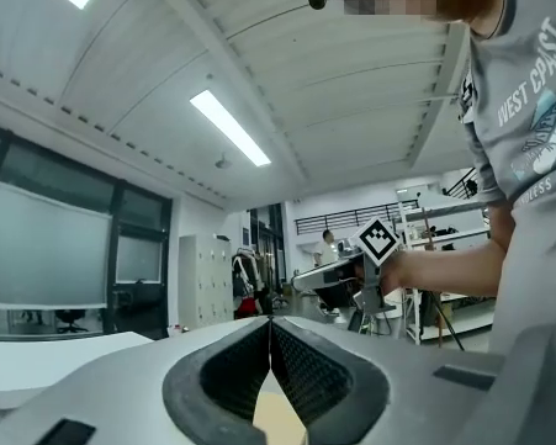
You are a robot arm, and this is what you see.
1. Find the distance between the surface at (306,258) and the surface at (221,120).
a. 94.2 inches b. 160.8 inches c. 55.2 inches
b. 160.8 inches
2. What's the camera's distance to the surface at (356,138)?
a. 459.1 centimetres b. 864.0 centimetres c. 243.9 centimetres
c. 243.9 centimetres
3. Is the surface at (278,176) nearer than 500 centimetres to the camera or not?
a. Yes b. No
a. Yes
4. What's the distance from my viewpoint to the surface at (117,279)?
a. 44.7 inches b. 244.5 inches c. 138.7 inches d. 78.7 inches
d. 78.7 inches
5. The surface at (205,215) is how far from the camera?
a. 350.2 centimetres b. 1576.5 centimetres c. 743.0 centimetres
a. 350.2 centimetres
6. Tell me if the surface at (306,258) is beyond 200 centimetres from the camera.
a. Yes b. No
a. Yes
